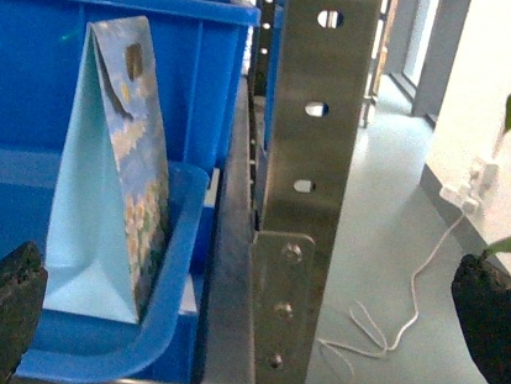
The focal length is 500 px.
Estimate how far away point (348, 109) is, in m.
0.28
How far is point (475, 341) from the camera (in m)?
0.09
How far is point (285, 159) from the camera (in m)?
0.29
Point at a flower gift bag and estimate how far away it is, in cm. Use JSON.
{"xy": [110, 214], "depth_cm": 25.7}
